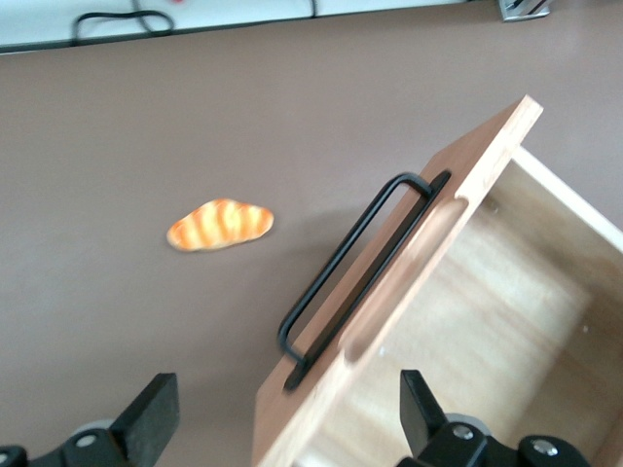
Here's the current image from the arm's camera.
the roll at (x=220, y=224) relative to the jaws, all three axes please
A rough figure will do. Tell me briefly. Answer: 0.11 metres left, 0.02 metres up and 0.33 metres forward in the gripper frame.
